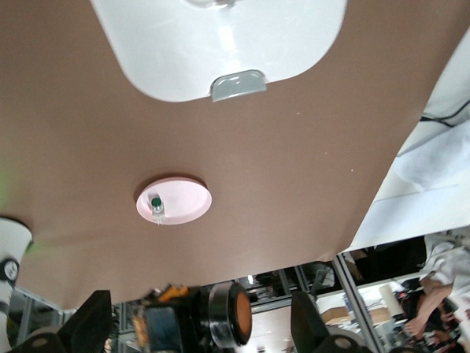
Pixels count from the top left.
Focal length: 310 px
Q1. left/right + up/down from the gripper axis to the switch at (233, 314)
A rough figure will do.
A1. 2 cm to the right, 6 cm down

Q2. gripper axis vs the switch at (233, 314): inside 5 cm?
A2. No

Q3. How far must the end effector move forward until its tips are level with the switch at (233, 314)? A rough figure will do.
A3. 12 cm

